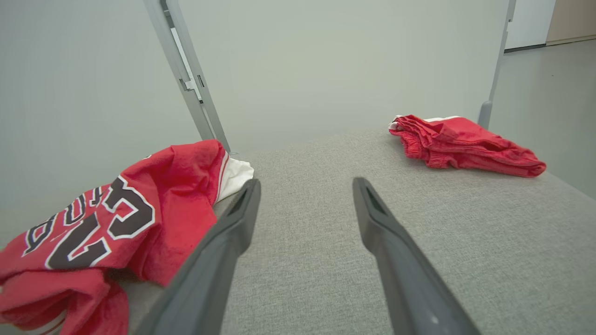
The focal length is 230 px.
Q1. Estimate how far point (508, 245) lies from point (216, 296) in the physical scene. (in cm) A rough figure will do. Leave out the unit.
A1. 26

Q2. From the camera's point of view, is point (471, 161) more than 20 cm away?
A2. yep

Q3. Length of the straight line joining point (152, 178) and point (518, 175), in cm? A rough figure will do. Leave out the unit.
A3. 43

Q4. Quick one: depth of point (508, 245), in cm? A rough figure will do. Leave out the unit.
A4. 20

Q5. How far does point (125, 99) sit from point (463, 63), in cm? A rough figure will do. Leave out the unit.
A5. 109

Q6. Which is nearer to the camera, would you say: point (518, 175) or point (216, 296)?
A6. point (216, 296)

